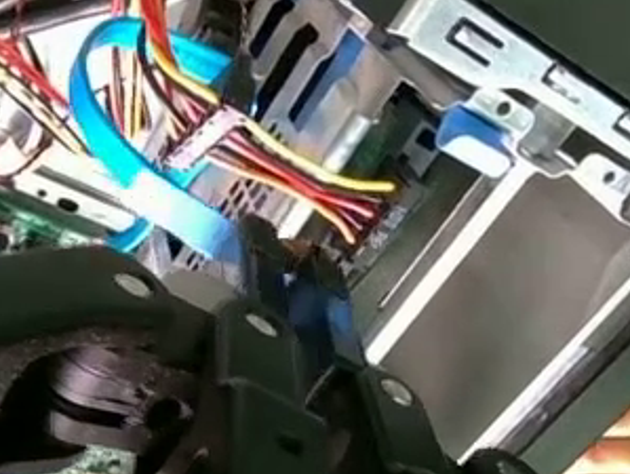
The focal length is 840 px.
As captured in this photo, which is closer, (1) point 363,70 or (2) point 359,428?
(2) point 359,428

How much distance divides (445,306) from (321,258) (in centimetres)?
15.1

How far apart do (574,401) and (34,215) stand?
0.698 ft

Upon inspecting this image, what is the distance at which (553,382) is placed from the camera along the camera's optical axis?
22.6 cm

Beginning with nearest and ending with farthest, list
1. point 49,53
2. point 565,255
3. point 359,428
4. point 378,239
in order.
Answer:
point 359,428, point 378,239, point 565,255, point 49,53

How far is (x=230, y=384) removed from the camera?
0.100m

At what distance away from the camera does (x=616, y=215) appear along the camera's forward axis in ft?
0.719

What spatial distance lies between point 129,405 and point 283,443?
0.027 metres

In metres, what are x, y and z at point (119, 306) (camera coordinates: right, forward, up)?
(-0.025, 0.104, -0.009)

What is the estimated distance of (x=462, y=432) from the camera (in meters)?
0.265

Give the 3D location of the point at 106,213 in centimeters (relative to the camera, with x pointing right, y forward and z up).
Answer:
(-8.7, 34.2, 0.9)

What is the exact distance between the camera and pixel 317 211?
204 mm

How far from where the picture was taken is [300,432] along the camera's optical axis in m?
0.095

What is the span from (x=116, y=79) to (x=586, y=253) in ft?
0.486

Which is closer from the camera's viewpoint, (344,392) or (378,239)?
(344,392)

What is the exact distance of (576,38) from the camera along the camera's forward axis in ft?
0.556

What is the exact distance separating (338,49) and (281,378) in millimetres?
134

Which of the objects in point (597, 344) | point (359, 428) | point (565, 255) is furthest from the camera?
point (565, 255)

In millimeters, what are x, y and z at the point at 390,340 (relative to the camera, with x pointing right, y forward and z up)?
(20, 222, -28)

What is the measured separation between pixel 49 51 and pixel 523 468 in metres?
0.231

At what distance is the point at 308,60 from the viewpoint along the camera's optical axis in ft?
0.773

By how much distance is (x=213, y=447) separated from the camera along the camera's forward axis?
92mm

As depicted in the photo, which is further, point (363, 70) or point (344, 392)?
point (363, 70)
